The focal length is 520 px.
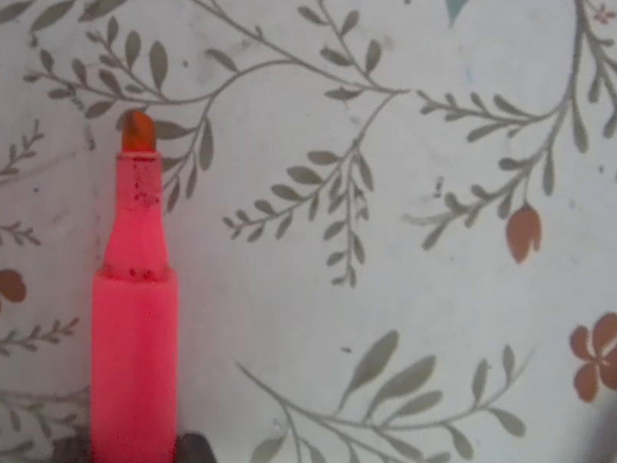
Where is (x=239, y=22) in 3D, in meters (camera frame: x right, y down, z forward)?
(-0.013, -0.036, 0.095)

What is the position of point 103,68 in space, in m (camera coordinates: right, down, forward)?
(-0.036, -0.027, 0.085)

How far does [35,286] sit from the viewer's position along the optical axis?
0.086 meters

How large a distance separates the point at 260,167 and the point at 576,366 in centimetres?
7.9

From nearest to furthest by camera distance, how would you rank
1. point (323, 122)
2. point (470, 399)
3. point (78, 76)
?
point (78, 76), point (323, 122), point (470, 399)

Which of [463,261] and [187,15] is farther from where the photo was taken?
[463,261]

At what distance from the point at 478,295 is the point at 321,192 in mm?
39

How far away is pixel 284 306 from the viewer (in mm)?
107

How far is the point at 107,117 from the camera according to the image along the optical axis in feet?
0.286

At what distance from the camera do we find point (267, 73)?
9.8cm

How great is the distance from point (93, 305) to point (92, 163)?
0.078 feet

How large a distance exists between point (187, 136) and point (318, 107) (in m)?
0.026

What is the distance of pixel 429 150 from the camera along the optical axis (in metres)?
0.114

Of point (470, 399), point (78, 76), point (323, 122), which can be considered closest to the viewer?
point (78, 76)

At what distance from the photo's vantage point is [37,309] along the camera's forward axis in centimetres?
8.7

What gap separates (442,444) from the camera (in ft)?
0.410

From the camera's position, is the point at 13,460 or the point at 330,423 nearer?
the point at 13,460

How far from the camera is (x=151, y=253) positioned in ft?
0.277

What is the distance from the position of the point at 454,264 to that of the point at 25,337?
3.36 inches

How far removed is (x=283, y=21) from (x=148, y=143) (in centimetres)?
3.4

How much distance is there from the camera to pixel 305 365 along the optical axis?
0.110 metres

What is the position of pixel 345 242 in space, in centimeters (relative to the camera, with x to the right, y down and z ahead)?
(0.6, 0.2, 11.0)

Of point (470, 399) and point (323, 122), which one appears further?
point (470, 399)
